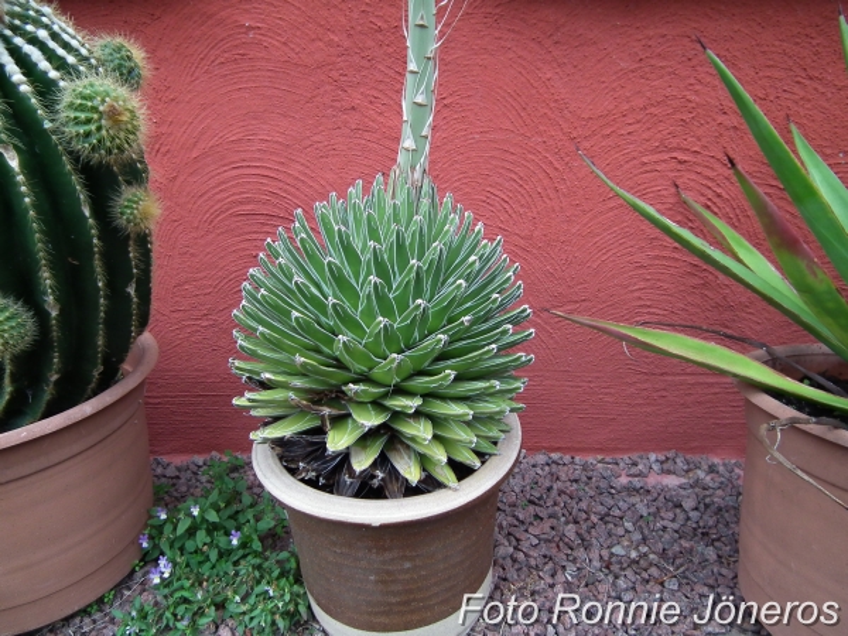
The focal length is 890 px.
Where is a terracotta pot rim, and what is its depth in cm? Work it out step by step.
Position in the image: (383, 506)
Endpoints: (273, 495), (508, 475)
Span in the image = √((508 - 273)² + (495 - 475)²) = 236 px
Physical span ≈ 26.8 cm
Distance = focal length · physical span / span in the image = 890 · 26.8 / 236 = 101.1 cm
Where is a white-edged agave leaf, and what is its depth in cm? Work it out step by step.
Position in the image: (293, 349)
Endpoints: (257, 334), (334, 363)
Span in the image = √((334 - 257)² + (363 - 334)²) = 82 px
Physical span ≈ 9.2 cm
Distance = focal length · physical span / span in the image = 890 · 9.2 / 82 = 99.9 cm
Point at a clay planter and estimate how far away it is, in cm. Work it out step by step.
Position in the image: (395, 550)
Endpoints: (298, 553), (493, 544)
Span in the image = √((493 - 298)² + (553 - 544)²) = 195 px
Physical span ≈ 23.3 cm
Distance = focal length · physical span / span in the image = 890 · 23.3 / 195 = 106.3 cm
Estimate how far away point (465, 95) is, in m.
1.352
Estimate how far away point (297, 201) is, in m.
1.408
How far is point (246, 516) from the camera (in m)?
1.303
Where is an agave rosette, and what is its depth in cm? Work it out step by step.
Position in the image: (382, 339)
Endpoints: (354, 492), (404, 181)
Span in the image = √((404 - 354)² + (492 - 181)²) = 315 px
Physical span ≈ 35.9 cm
Distance = focal length · physical span / span in the image = 890 · 35.9 / 315 = 101.4 cm
